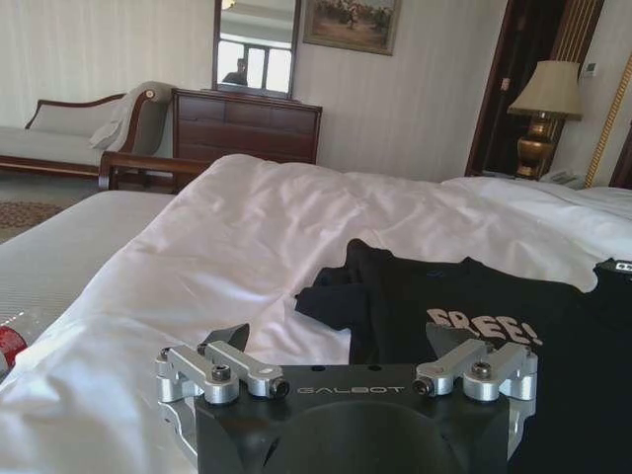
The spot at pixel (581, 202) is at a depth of 1.24 metres.
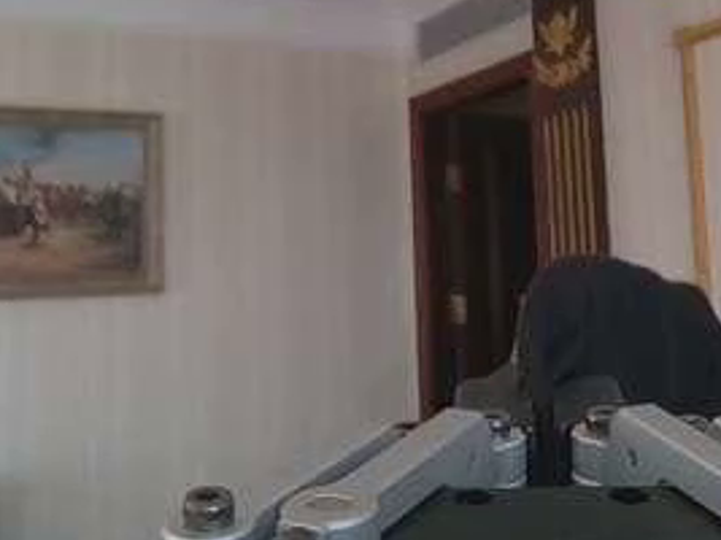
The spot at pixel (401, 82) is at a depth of 4.03 metres.
